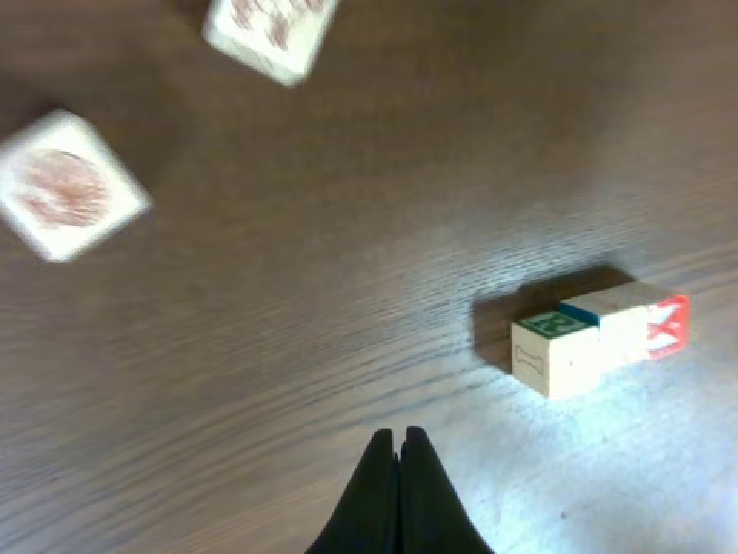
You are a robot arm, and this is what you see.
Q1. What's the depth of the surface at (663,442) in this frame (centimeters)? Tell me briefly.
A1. Along the camera's viewing axis, the surface at (663,442) is 31.6 cm out.

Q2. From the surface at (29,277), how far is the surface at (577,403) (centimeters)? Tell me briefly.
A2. Straight-line distance, the surface at (29,277) to the surface at (577,403): 26.4 cm.

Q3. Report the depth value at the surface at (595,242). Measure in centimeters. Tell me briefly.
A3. In camera coordinates, the surface at (595,242) has a depth of 25.9 cm.

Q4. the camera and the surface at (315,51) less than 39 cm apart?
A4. Yep.

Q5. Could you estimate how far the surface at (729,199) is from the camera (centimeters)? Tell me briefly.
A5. Relative to the camera, the surface at (729,199) sits at a depth of 29.3 cm.

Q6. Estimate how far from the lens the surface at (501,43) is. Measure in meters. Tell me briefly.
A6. In camera coordinates, the surface at (501,43) has a depth of 0.217 m.

